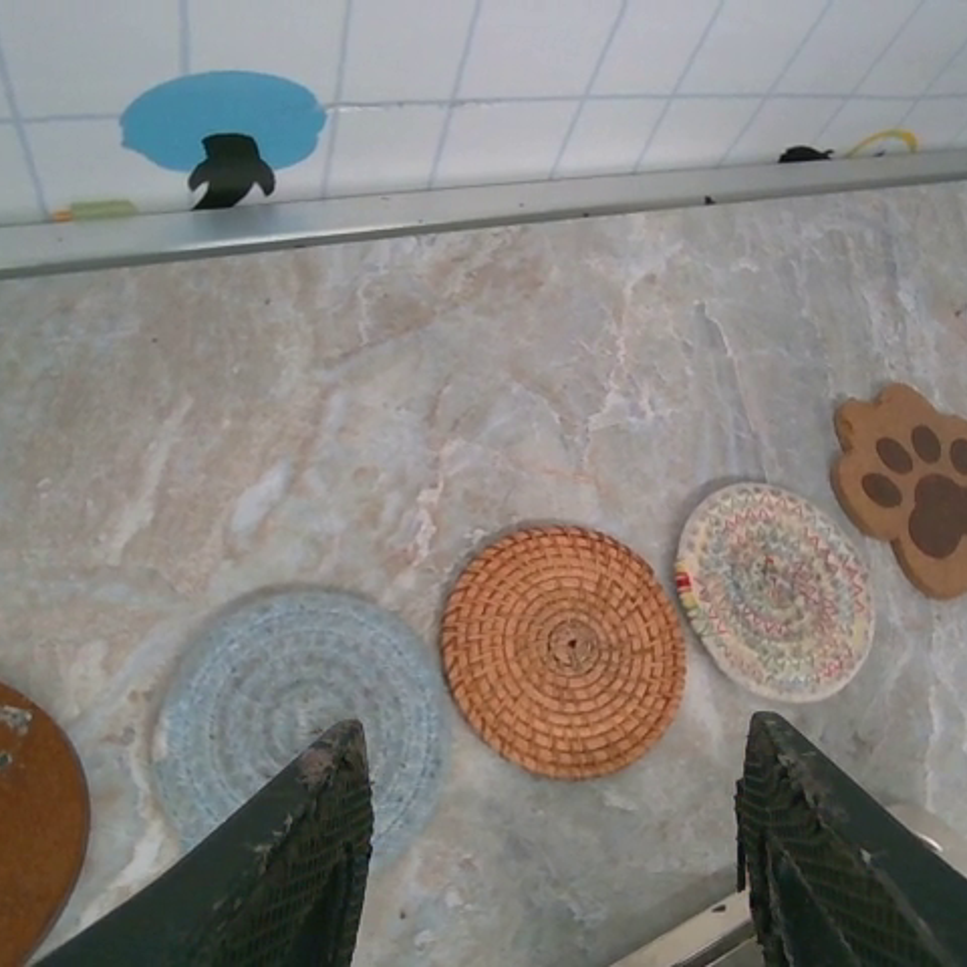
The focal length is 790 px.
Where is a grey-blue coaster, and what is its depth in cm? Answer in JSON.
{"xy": [295, 663], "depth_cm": 29.6}
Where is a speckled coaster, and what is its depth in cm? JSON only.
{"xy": [774, 589], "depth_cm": 37.3}
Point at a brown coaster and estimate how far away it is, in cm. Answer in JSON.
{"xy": [563, 655], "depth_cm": 33.0}
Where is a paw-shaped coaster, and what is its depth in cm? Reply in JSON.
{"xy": [913, 478], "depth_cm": 43.1}
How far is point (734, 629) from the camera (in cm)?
35.7
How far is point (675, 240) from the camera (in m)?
0.461
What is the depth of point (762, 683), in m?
0.350
